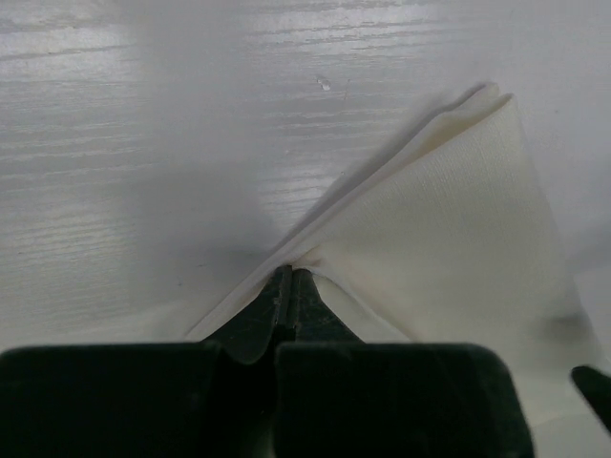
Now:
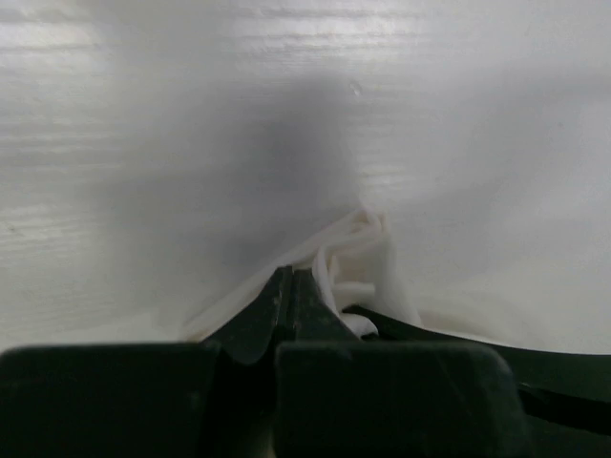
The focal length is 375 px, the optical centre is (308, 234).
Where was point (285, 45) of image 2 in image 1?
[244, 43]
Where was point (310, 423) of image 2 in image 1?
on the gripper
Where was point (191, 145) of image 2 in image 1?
[155, 149]
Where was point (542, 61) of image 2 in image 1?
[530, 45]
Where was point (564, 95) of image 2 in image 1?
[558, 80]
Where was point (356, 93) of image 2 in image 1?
[324, 88]
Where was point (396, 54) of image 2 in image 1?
[364, 46]
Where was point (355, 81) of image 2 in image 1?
[322, 76]
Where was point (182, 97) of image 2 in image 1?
[142, 101]
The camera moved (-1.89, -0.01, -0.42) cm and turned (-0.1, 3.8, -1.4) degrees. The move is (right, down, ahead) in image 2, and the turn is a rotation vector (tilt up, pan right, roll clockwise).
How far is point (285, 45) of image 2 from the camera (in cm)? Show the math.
Match in image 1: (244, 43)
Lens distortion: small
With the camera's turn undone = (244, 43) rotated by (0.1, -3.8, 1.4) degrees = (223, 38)
Disparity in x = 223 - 285 = -62 px
Pixels from centre = 223 - 308 = -85 px
Depth = (focal length * move right - pixels from centre * move ahead) / disparity = (375 * (-1.89) - (-85) * (-0.42)) / (-62) = (-708.75 - 35.7) / (-62) = -744.45 / (-62) = 12.0 cm
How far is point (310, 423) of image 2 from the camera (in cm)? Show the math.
Match in image 1: it moves with the camera, so can't triangulate
Depth by eye: about 3.0 cm
